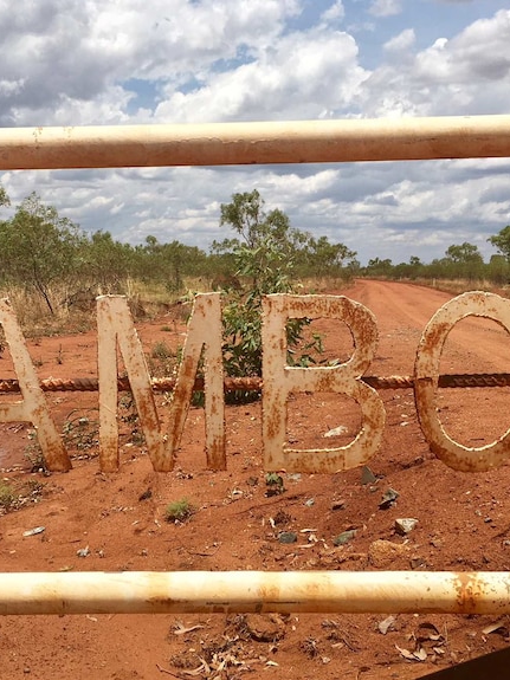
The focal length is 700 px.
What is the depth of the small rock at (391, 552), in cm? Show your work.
Endpoints: (368, 553), (408, 553)
True span ≈ 19.8 cm
Span in the image = 408 - 368 = 40 px
Distance from the camera = focal length * true span / span in the image = 700 * 19.8 / 40 = 346.5 cm
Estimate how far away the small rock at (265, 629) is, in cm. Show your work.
Endpoints: (245, 628), (286, 628)
True span ≈ 18.7 cm
Span in the image = 286 - 245 = 41 px
Distance from the camera = focal length * true span / span in the image = 700 * 18.7 / 41 = 319.3 cm
